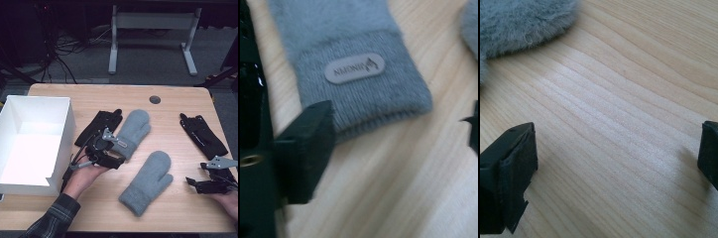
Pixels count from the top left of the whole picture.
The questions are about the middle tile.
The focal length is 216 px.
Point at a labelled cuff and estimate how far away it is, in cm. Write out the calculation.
Pixel: (357, 84)
Endpoints: (301, 102), (414, 64)
Apparent size = sqrt((414 - 301)^2 + (102 - 64)^2) = 119 px
True size: about 8.1 cm
Depth = focal length * true size / apparent size = 216 * 8.1 / 119 = 14.7 cm
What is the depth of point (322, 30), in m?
0.158
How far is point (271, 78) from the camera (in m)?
0.165
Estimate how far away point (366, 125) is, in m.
0.145
